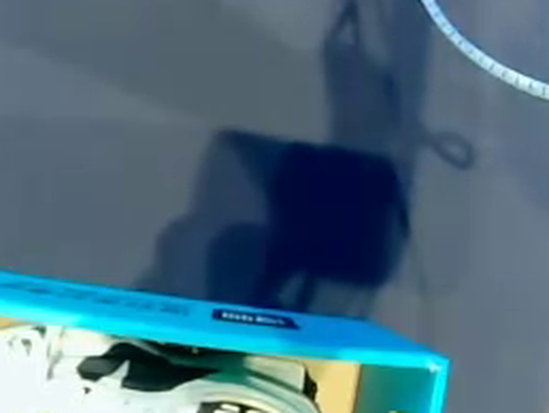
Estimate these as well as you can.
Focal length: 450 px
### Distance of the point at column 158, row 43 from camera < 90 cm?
yes

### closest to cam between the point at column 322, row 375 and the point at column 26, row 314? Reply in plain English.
Of the point at column 322, row 375 and the point at column 26, row 314, the shallower in depth is the point at column 26, row 314.

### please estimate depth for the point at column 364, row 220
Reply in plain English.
The depth of the point at column 364, row 220 is 38.4 cm.

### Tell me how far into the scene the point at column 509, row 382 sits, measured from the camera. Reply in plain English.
Seen from the camera, the point at column 509, row 382 lies at a depth of 38.5 cm.

